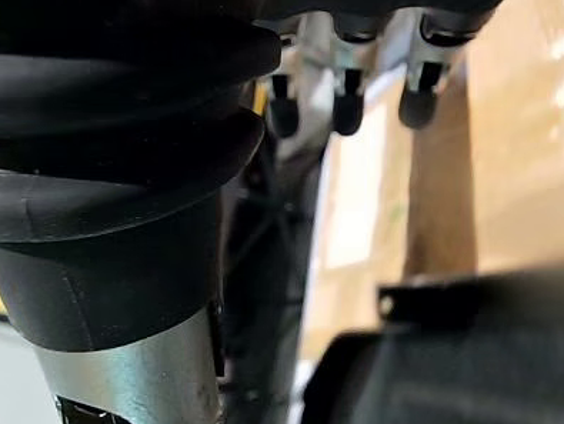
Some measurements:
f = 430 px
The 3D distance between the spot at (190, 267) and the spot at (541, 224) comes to 15 cm.
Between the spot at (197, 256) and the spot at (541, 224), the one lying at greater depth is the spot at (541, 224).
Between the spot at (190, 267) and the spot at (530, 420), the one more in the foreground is the spot at (190, 267).
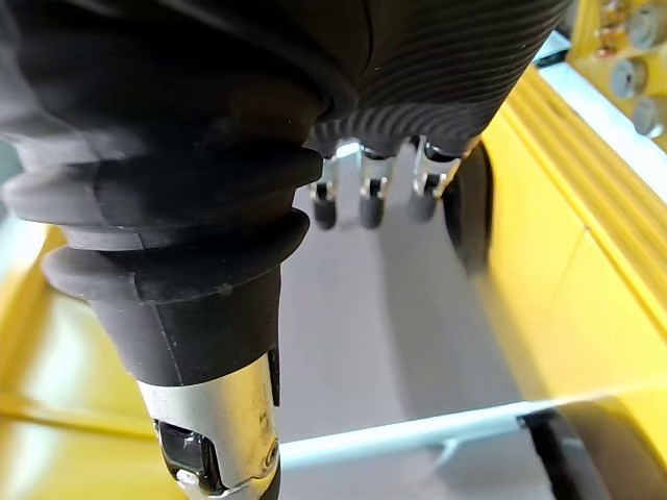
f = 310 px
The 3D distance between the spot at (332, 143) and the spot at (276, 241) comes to 6 cm.
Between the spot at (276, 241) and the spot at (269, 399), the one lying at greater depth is the spot at (269, 399).
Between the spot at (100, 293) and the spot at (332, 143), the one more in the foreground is the spot at (100, 293).
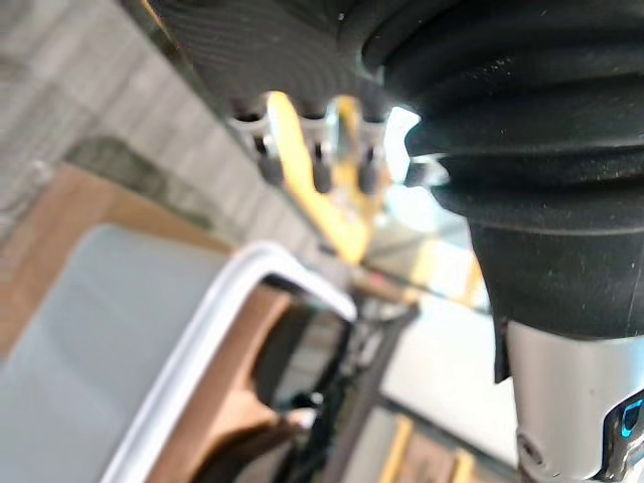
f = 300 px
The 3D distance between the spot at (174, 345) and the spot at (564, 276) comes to 34 cm.
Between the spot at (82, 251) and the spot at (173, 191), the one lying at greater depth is the spot at (173, 191).
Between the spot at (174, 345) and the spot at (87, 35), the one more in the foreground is the spot at (174, 345).
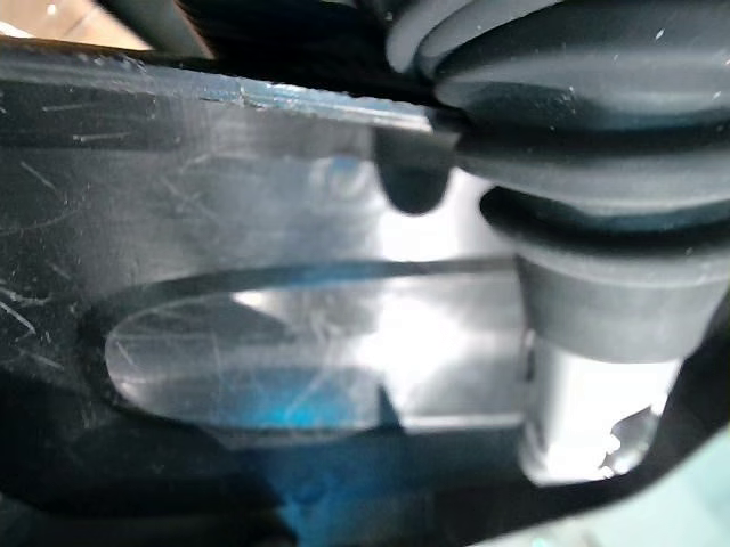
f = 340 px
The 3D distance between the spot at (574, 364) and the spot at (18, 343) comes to 22 cm.
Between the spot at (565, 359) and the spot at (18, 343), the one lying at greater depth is the spot at (18, 343).
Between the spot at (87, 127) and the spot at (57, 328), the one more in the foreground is the spot at (87, 127).
